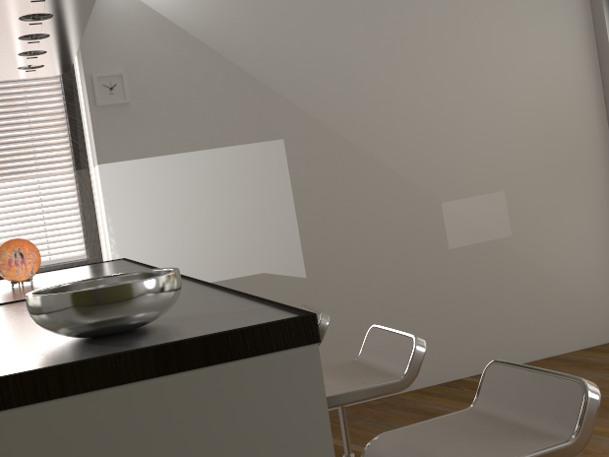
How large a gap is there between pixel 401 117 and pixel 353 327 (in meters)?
1.34

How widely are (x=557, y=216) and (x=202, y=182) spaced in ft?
7.89

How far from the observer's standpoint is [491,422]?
2111 mm

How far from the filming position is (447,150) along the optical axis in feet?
18.2

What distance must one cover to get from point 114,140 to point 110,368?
3552 millimetres

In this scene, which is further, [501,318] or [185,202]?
[501,318]

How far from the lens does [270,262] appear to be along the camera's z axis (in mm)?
5176

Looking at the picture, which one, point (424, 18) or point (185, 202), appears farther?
point (424, 18)

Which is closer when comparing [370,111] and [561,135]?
[370,111]

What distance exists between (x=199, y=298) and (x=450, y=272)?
141 inches

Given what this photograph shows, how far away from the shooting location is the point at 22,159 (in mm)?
5022

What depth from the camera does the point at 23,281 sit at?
11.8ft

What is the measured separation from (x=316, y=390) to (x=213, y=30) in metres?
3.79

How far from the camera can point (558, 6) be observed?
5804mm

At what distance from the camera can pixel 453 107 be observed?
5.55 m

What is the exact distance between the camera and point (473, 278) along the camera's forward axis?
560 cm

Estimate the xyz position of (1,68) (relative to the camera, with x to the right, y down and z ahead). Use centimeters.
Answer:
(-118, -62, 337)

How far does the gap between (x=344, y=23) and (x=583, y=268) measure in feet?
7.55

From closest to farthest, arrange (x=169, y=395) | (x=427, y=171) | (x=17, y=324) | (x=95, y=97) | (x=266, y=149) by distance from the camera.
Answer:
(x=169, y=395) → (x=17, y=324) → (x=95, y=97) → (x=266, y=149) → (x=427, y=171)

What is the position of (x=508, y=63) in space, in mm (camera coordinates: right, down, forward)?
(1341, -1085, 5682)

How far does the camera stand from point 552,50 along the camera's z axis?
5.79 meters

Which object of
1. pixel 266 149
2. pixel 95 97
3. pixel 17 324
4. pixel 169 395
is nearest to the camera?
pixel 169 395

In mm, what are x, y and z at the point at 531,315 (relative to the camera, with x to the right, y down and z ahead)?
(1490, 569, 5735)
